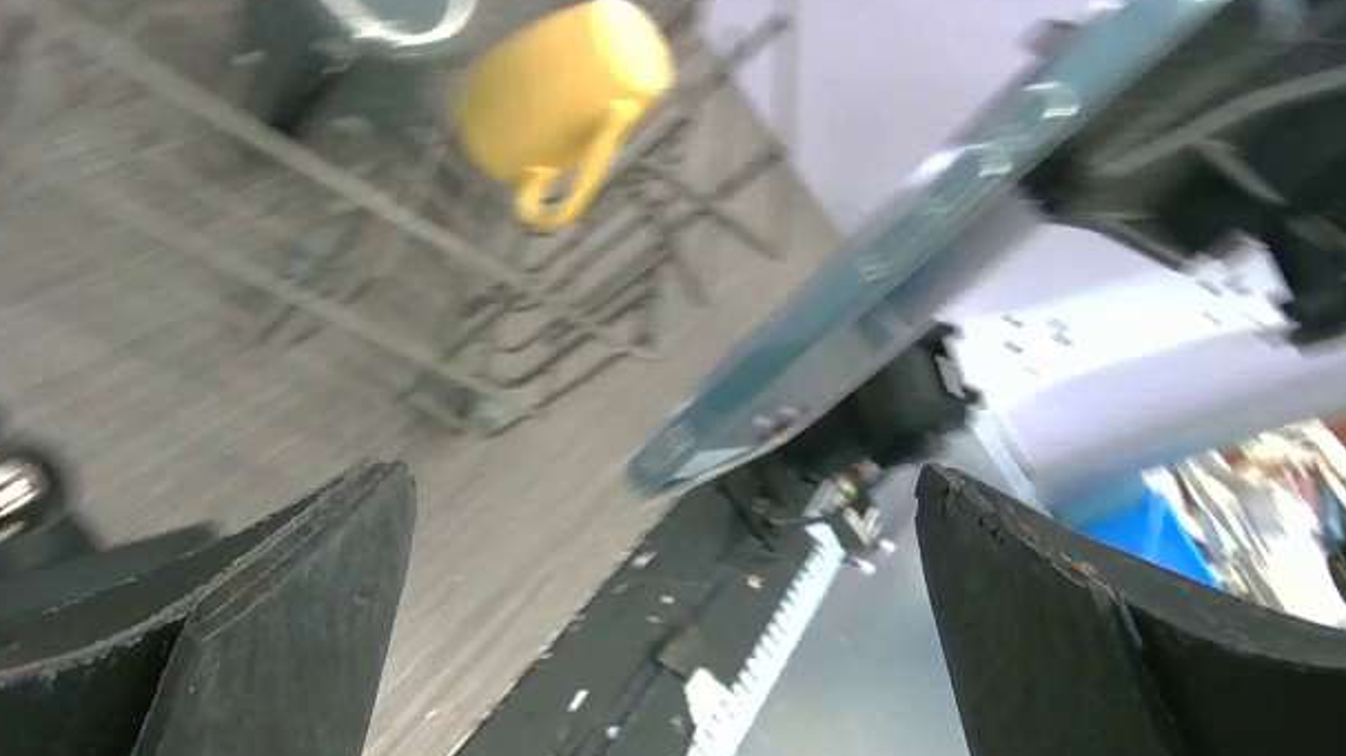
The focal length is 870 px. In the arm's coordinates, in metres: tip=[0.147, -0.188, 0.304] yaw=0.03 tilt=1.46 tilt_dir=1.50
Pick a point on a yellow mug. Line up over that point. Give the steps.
Yellow mug: at (551, 103)
Spot straight below the gripper: (178, 707)
Error right in the image ~ 0.073 m
Error up in the image ~ 0.293 m
Image right, in the arm's axes = (cos(yaw), sin(yaw)) = (cos(0.03), sin(0.03)) = (1.000, 0.030)
Image up, in the arm's axes = (-sin(yaw), cos(yaw)) = (-0.030, 1.000)
Move = error right * image right + error up * image up = 0.073 * (1.000, 0.030) + 0.293 * (-0.030, 1.000) = (0.064, 0.295) m
New position = tip + move = (0.147, -0.188) + (0.064, 0.295) = (0.211, 0.107) m
Length of the move = sqrt(0.064**2 + 0.295**2) = 0.302 m
Lined up already (within 0.02 m)? 0.302 >= 0.02, so no
